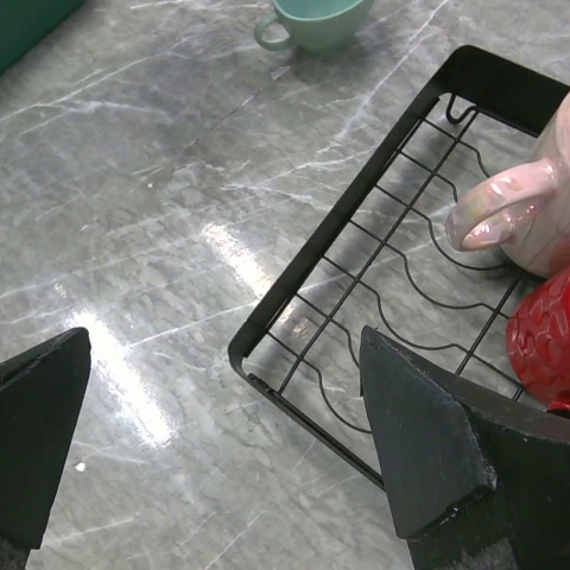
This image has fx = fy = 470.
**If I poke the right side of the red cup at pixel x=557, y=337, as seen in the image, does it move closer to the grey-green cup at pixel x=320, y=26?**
yes

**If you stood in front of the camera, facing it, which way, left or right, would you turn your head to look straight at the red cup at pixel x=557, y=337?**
left

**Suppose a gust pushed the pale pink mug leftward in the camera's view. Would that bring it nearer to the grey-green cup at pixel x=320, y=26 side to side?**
yes

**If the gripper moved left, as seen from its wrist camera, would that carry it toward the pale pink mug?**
no

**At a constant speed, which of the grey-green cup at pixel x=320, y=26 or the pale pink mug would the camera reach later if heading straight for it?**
the grey-green cup

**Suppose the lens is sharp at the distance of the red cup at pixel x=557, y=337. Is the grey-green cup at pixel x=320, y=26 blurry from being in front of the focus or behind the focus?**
behind the focus

